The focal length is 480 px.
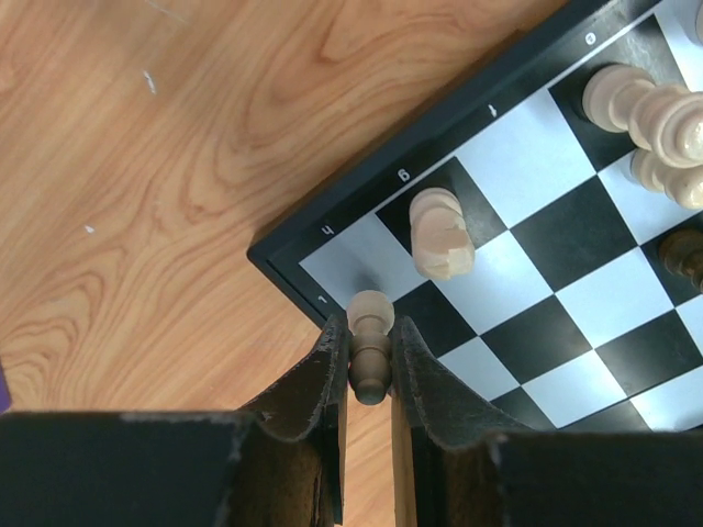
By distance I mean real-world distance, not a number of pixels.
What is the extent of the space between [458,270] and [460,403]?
0.05 m

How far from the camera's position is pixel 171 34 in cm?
15.0

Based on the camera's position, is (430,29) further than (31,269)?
No

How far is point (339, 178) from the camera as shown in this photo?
153 millimetres

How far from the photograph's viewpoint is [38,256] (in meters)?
0.19

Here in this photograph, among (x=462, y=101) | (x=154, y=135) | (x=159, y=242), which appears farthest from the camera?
(x=159, y=242)

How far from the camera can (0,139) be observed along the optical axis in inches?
6.75

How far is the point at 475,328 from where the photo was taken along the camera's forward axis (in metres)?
0.17

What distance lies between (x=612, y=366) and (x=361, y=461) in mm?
130

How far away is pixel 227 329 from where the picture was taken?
8.09 inches

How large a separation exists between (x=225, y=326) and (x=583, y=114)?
156mm

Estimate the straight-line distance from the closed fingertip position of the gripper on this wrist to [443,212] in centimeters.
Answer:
4.1

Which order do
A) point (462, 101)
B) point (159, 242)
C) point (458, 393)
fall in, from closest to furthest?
point (458, 393) → point (462, 101) → point (159, 242)

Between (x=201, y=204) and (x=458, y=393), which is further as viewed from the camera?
(x=201, y=204)

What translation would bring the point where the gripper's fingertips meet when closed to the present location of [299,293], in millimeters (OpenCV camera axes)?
(-26, -8, 25)

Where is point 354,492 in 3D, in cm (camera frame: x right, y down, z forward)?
(0.2, 12.3, 25.4)

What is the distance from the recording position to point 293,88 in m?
0.15

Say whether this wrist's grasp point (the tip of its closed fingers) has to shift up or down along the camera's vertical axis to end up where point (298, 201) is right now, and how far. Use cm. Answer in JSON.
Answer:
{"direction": "up", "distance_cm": 4.1}

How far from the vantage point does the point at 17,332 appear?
214mm

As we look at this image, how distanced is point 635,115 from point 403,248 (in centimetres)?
7.9

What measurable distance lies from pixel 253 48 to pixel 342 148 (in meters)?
0.04

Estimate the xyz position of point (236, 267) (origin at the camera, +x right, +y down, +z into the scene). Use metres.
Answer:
(-0.045, 0.002, 0.190)

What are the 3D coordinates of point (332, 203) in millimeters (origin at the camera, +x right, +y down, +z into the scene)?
(-6, -19, 156)

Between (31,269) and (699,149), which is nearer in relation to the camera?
(699,149)

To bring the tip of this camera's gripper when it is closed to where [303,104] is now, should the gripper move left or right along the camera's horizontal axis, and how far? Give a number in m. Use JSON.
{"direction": "left", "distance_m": 0.022}

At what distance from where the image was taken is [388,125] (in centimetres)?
15.8

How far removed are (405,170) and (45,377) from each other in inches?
7.72
